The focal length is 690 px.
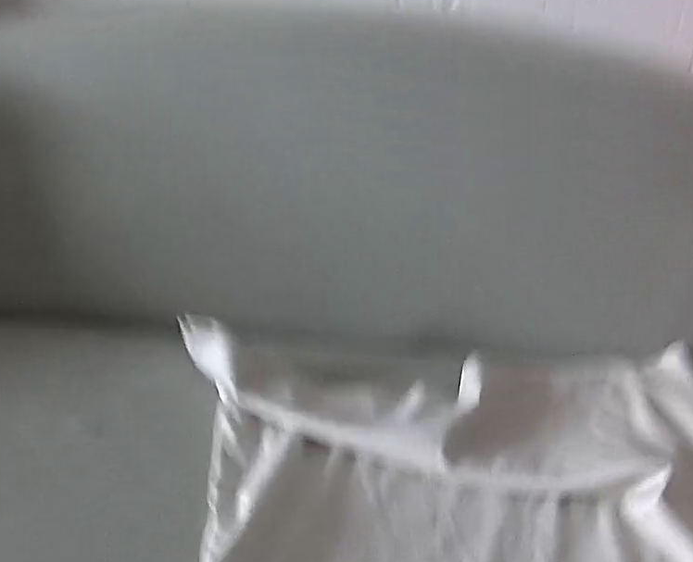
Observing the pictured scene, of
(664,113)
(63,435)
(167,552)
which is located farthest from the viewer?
(664,113)

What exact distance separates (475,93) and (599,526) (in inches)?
12.61

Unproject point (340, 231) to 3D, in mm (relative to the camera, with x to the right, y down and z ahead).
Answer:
(-4, -38, 533)

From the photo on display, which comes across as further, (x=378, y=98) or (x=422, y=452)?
(x=378, y=98)

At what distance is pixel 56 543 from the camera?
35.3 cm

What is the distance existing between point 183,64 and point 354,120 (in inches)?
5.53

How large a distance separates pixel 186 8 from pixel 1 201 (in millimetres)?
228

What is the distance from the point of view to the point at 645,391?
519 millimetres

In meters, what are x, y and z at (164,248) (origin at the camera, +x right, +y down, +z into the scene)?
(-0.144, -0.028, 0.542)

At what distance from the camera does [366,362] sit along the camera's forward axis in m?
0.529

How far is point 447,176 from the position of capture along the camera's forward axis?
1.720 feet

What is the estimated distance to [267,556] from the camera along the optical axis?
36.3cm

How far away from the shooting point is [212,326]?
21.50 inches

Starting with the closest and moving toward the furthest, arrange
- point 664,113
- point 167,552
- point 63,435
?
point 167,552 < point 63,435 < point 664,113

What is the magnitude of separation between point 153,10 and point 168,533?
1.362 feet

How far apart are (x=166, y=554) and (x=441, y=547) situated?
160mm

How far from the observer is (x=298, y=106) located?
52.3cm

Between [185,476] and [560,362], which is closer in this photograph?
[185,476]

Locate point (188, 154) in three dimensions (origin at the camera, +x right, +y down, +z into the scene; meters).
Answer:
(-0.120, -0.103, 0.531)

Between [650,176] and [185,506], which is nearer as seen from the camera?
[185,506]

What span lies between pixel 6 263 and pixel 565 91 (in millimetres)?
483

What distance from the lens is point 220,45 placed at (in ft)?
1.710

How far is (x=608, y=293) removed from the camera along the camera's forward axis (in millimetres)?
529
